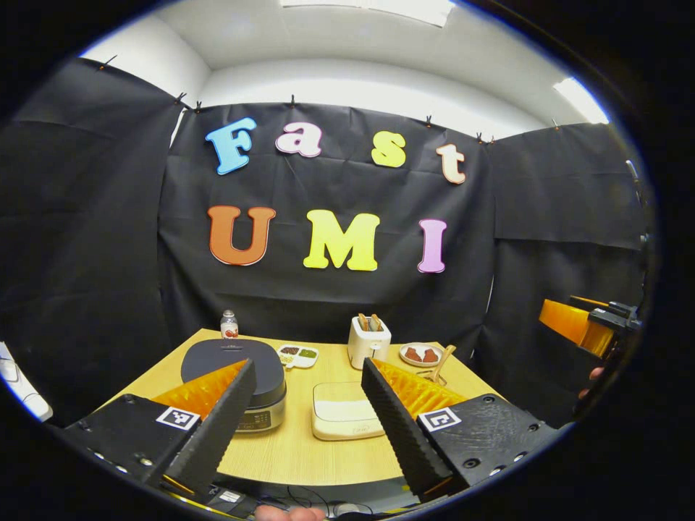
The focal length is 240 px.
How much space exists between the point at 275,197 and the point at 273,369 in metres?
0.841

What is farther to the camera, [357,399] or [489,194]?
[489,194]

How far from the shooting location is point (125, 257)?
2.045ft

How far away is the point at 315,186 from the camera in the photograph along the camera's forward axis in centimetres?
101.7

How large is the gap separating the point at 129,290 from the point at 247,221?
664 millimetres

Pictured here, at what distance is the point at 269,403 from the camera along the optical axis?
0.311 metres

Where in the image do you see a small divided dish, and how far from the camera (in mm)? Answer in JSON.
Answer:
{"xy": [297, 353], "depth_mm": 797}

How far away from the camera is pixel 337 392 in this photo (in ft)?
1.498

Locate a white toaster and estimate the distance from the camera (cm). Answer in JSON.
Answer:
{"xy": [368, 341], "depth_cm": 71.0}

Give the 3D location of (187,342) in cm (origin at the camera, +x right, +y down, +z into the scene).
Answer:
(-62.9, 37.8, 70.4)

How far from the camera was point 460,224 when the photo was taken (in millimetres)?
1072

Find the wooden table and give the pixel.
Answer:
[290,456]

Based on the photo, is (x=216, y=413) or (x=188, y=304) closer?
(x=216, y=413)

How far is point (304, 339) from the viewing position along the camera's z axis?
1.030 m

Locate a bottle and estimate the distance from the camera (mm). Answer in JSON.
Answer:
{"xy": [229, 324], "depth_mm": 687}

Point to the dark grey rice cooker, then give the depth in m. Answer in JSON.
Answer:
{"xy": [218, 354], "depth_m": 0.391}

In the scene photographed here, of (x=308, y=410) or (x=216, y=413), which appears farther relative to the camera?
(x=308, y=410)

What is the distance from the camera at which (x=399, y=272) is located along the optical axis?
107.6cm

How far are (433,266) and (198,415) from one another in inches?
44.43

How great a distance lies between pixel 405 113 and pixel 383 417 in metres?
1.539

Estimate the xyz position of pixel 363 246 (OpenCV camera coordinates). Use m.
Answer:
(0.077, -0.074, 1.074)

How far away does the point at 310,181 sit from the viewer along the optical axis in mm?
1011
